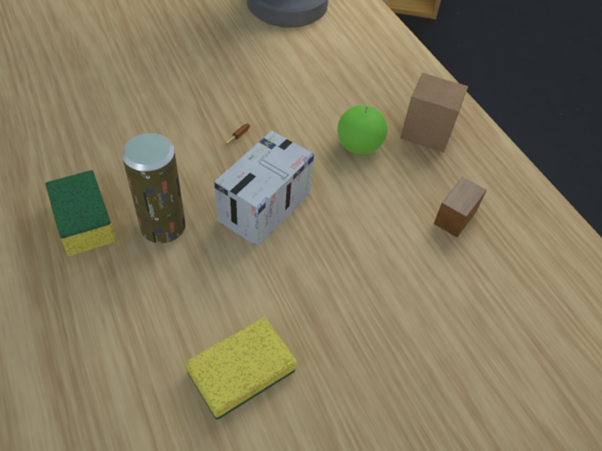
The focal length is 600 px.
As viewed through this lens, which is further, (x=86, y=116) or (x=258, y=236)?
(x=86, y=116)

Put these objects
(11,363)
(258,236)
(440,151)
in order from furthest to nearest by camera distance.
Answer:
(440,151) → (258,236) → (11,363)

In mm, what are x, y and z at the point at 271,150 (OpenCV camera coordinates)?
(-35, -88, 708)

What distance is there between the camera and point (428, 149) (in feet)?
2.72

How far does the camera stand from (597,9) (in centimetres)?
217.2

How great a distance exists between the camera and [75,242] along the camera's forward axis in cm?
67.3

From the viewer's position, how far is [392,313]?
668 mm

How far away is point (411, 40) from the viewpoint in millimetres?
978

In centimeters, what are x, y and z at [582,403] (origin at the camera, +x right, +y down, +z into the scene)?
(28.9, 18.3, 61.8)

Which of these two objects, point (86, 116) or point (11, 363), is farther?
point (86, 116)

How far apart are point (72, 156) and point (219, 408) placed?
0.40 meters

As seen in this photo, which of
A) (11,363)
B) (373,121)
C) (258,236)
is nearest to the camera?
(11,363)

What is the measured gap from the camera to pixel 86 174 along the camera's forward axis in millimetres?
711

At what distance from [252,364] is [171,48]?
551 millimetres

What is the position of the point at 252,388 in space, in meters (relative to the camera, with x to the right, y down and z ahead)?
(-0.047, 0.158, 0.582)

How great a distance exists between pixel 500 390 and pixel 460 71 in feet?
4.84

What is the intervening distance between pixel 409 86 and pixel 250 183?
1.183ft

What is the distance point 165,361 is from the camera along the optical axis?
618 mm

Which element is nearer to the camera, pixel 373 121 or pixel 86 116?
pixel 373 121

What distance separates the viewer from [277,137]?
72.1cm

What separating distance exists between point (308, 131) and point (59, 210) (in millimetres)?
345

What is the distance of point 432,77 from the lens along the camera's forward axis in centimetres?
80.4

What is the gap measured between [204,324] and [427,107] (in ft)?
1.30
